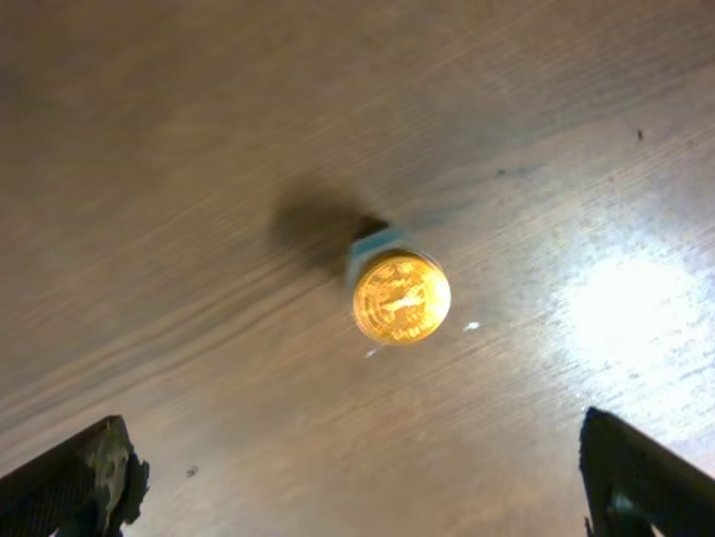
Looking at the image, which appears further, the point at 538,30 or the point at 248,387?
the point at 248,387

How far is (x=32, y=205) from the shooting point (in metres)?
0.227

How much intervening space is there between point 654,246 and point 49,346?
1.053 feet

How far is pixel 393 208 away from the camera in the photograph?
9.40 inches

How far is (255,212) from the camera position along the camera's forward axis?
0.235 m

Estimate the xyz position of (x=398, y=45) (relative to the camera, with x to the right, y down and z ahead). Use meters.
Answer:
(0.018, -0.100, 0.218)

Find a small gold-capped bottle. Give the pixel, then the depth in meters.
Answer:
(399, 299), 0.197 meters

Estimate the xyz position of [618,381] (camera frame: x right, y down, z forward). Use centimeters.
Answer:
(14.6, 6.3, 27.6)

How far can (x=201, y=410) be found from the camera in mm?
265

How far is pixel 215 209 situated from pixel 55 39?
3.97 inches

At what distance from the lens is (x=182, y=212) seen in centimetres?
23.3

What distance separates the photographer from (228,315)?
0.250 meters

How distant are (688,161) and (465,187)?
0.111 meters

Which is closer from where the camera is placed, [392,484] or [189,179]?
[189,179]

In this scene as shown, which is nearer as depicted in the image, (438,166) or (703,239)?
(438,166)

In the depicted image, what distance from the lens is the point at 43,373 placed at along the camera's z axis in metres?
0.253

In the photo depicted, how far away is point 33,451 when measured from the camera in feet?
0.873

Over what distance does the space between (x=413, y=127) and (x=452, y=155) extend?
23mm
